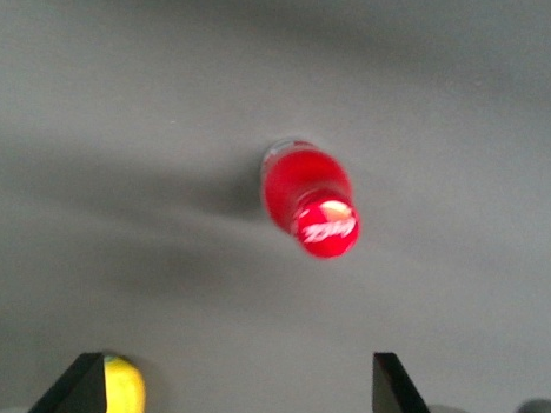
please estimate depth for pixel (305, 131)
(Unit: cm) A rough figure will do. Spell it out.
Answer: thirty-six centimetres
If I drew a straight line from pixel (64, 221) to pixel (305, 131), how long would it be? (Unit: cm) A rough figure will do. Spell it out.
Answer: twenty centimetres
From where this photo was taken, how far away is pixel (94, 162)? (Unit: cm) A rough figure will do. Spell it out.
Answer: thirty-five centimetres
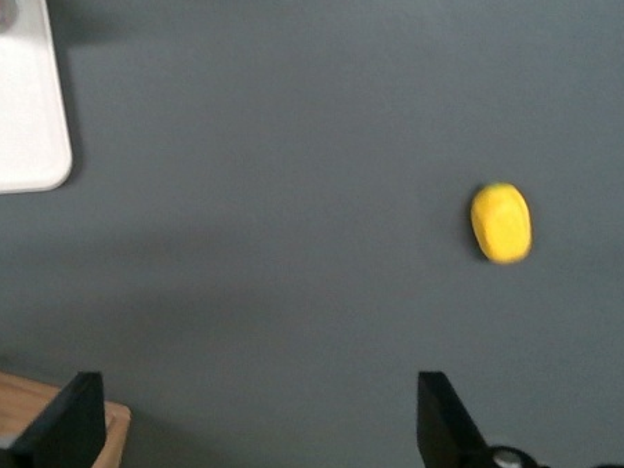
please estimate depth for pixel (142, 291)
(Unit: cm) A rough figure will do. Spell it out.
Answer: fifty-six centimetres
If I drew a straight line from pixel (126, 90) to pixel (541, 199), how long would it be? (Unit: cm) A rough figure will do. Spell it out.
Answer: forty-three centimetres
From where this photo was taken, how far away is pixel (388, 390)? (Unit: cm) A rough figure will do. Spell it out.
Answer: sixty-one centimetres
